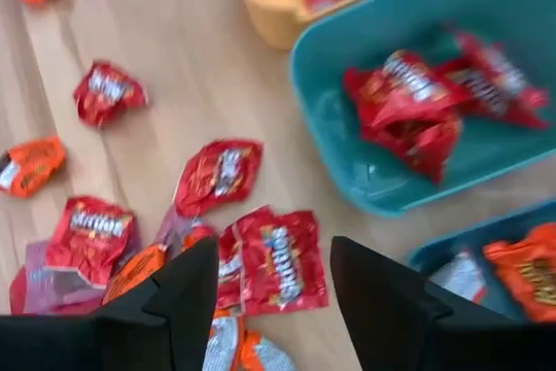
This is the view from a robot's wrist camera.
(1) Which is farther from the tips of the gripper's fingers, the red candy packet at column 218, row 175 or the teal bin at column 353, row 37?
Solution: teal bin
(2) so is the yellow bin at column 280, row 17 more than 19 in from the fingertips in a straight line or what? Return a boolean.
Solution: False
